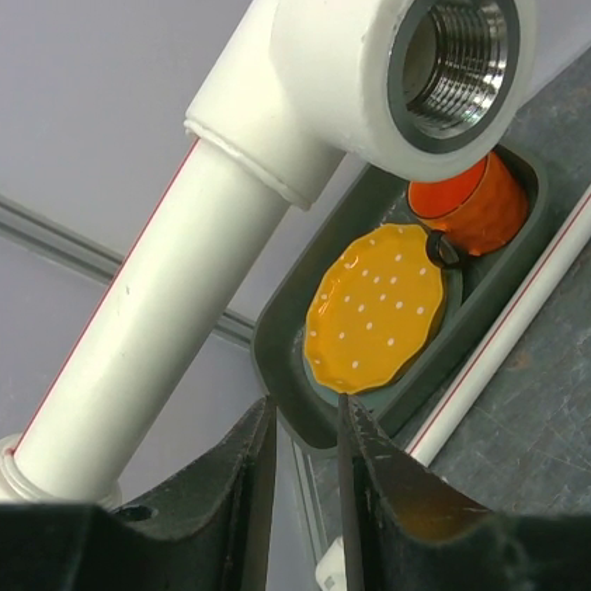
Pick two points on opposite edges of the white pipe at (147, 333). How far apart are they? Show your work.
Real size ≈ 2.6 cm
Edges: (100, 304), (190, 360)
Size in pixels = √((190 - 100)² + (360 - 304)²) = 106 px
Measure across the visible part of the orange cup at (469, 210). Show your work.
Real size ≈ 9.4 cm
Edges: (430, 225), (523, 190)
Size in pixels = √((523 - 430)² + (225 - 190)²) = 99 px
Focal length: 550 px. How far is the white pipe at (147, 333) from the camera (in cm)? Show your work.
Depth = focal length × real size / size in pixels = 550 × 2.6 / 106 = 13.5 cm
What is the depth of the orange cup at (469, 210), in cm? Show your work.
Depth = focal length × real size / size in pixels = 550 × 9.4 / 99 = 52.2 cm
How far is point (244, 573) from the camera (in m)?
0.10
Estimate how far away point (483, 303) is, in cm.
47.8
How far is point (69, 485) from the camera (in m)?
0.13
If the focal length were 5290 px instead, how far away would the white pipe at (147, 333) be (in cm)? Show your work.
Depth = focal length × real size / size in pixels = 5290 × 2.6 / 106 = 129.8 cm
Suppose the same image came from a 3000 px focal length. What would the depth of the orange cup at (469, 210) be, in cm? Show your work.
Depth = focal length × real size / size in pixels = 3000 × 9.4 / 99 = 284.8 cm
